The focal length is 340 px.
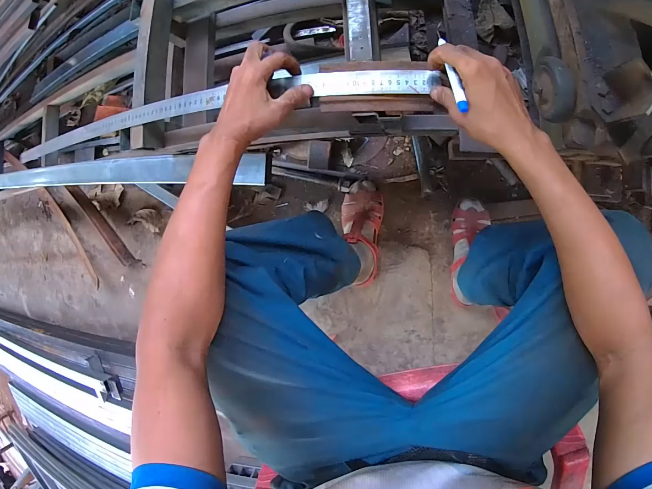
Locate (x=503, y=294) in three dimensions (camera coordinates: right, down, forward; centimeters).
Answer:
(30.0, 8.5, 51.2)

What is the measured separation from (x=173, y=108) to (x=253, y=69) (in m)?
0.173

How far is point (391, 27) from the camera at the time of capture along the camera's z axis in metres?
0.674

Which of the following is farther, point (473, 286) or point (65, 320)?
point (65, 320)

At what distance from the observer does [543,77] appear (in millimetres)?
354

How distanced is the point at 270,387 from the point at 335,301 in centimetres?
48.3

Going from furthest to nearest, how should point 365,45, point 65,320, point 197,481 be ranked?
point 65,320 > point 365,45 > point 197,481

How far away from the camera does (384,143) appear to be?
0.756 metres

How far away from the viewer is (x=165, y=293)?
0.967 ft

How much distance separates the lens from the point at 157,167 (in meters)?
0.639

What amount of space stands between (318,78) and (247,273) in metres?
0.263

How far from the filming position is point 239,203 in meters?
0.858

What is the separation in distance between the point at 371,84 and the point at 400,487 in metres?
0.428

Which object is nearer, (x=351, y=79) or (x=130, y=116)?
(x=351, y=79)

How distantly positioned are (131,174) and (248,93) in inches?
19.01

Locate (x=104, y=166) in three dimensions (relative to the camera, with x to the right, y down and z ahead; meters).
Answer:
(-0.538, -0.190, 0.677)

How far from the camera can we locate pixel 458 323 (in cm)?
77.6

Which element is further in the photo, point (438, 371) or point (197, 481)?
point (438, 371)

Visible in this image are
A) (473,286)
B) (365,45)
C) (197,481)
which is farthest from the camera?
(473,286)

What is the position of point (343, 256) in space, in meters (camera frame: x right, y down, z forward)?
(0.034, 0.022, 0.648)

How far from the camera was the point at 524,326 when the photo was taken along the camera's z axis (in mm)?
329

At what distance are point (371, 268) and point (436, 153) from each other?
30.0cm

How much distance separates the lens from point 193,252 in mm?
317
